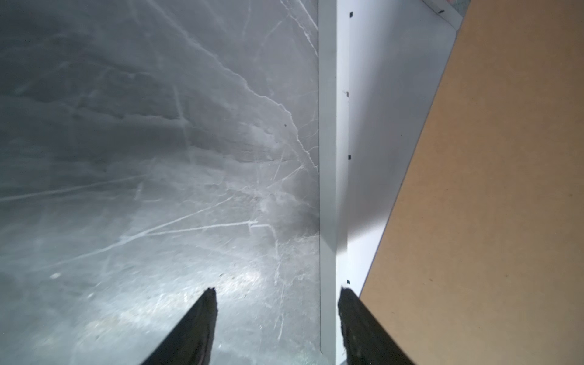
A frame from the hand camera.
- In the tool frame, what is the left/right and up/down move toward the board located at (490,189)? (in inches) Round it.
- Right 5 in; up 1 in.
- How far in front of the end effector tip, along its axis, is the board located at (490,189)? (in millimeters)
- 54 mm.
